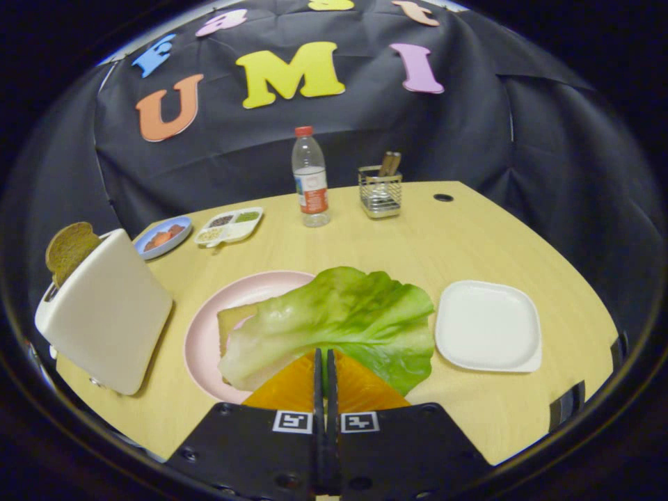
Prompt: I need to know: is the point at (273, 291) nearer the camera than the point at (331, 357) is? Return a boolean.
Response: false

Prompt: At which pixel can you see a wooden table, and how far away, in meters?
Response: (370, 240), 0.415 metres

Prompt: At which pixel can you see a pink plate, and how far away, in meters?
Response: (207, 327), 0.238 metres

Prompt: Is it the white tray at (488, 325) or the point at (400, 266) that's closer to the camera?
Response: the white tray at (488, 325)

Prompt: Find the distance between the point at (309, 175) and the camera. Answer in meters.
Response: 0.403 metres

